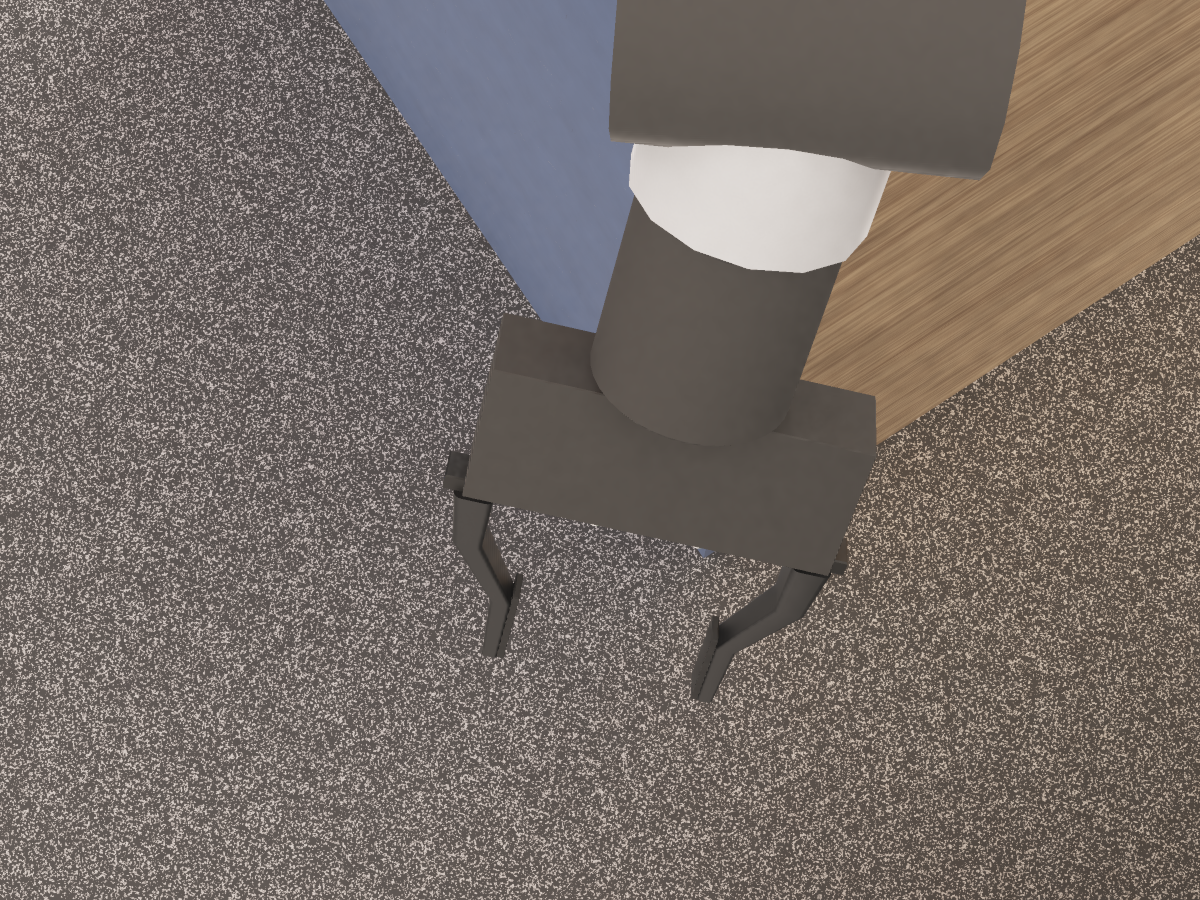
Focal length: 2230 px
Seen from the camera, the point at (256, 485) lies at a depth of 202 cm.
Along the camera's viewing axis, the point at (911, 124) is 58 cm out.
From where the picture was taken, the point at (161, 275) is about 207 cm away.
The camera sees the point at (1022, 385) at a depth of 204 cm.
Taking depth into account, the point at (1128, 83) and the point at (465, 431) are 86 cm apart.
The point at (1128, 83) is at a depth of 132 cm.
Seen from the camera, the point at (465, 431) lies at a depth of 204 cm.
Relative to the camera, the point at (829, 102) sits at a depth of 57 cm.
